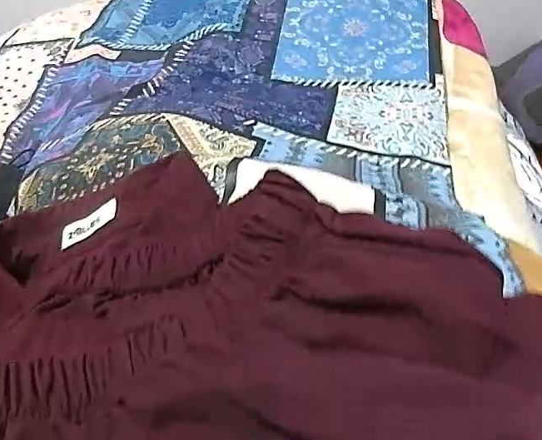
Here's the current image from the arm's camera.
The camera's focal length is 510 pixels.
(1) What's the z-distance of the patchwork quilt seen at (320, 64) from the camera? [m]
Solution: Approx. 0.609 metres
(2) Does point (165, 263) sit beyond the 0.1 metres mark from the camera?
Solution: Yes
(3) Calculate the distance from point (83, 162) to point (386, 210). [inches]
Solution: Approx. 9.6 inches
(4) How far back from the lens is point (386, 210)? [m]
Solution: Approx. 0.300 metres
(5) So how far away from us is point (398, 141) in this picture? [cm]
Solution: Approx. 49.2 centimetres
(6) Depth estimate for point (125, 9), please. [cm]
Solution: Approx. 73.8 centimetres
